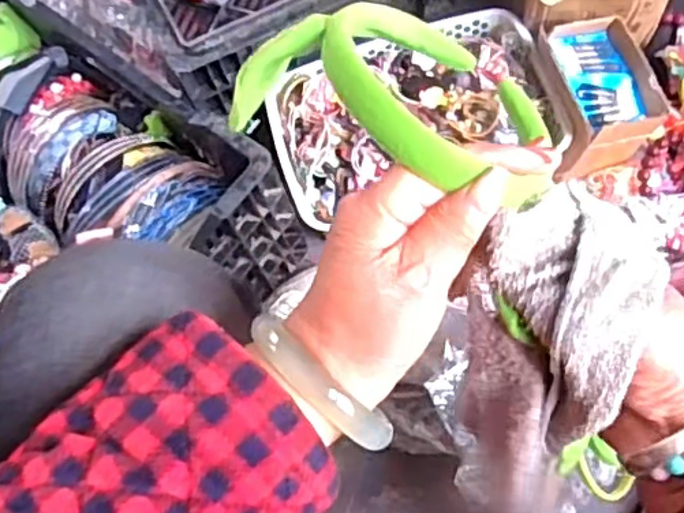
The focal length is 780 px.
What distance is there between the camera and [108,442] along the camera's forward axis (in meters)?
0.29

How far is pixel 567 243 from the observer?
1.066ft

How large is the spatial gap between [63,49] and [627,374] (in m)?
0.66

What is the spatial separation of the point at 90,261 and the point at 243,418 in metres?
0.12

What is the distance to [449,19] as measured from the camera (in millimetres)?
856

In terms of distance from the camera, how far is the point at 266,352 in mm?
320

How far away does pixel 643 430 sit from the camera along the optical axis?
0.31 m

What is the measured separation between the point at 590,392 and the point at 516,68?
0.58m

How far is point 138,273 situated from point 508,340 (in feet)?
0.56

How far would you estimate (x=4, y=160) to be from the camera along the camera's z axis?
739 millimetres

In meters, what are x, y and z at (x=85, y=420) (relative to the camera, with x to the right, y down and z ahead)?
(-0.096, 0.061, 0.306)

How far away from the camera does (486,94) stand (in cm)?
79.9

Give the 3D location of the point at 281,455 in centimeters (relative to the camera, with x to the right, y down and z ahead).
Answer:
(-2.1, 7.3, 29.3)

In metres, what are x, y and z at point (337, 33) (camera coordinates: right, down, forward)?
(-0.001, -0.094, 0.321)

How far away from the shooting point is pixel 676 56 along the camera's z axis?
0.83 meters

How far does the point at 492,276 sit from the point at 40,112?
1.815ft

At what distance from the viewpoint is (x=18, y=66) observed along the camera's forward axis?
75.9cm
